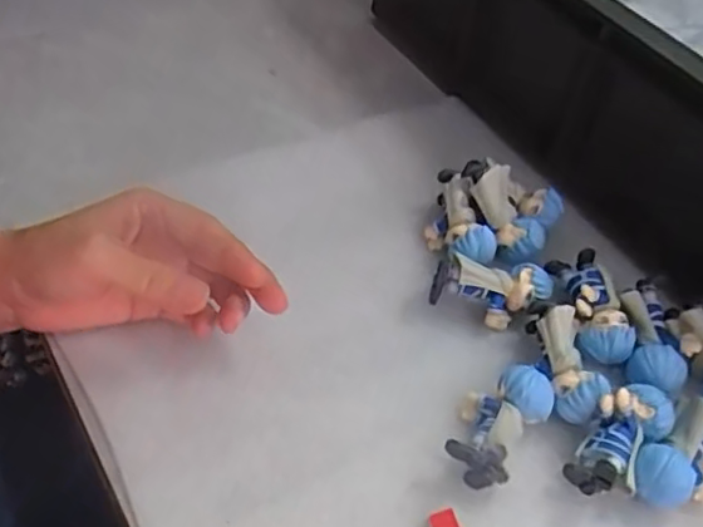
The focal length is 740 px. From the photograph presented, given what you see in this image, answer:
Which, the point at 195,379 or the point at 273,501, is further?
the point at 195,379

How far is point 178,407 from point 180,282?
0.065 metres

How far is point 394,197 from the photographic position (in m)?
0.456

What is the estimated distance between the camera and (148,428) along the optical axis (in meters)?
0.338

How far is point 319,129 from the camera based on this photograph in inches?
19.58

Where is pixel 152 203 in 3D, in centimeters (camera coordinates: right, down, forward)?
(-9.4, -2.8, 34.7)

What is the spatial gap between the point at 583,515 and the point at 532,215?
17.1 cm

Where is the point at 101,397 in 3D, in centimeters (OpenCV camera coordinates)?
(-11.7, 6.3, 34.4)

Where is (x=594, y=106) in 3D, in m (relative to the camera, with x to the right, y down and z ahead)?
(0.137, -0.089, 0.415)

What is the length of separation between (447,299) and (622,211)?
0.125 m

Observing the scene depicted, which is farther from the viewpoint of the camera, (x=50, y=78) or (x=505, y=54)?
(x=50, y=78)

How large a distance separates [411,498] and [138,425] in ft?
0.421

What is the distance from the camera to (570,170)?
0.462m

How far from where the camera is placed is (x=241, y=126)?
1.620 ft

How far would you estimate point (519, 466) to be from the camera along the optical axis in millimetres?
339

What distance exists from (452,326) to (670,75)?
0.541ft

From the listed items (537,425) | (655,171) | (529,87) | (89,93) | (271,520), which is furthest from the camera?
(89,93)

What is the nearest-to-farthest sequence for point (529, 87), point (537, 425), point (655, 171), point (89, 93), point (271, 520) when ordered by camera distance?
point (271, 520)
point (537, 425)
point (655, 171)
point (529, 87)
point (89, 93)

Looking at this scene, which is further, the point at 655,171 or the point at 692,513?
the point at 655,171

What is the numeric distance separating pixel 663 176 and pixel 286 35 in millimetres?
313

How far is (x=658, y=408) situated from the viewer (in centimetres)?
34.0

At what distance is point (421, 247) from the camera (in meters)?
0.429

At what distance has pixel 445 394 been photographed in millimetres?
361
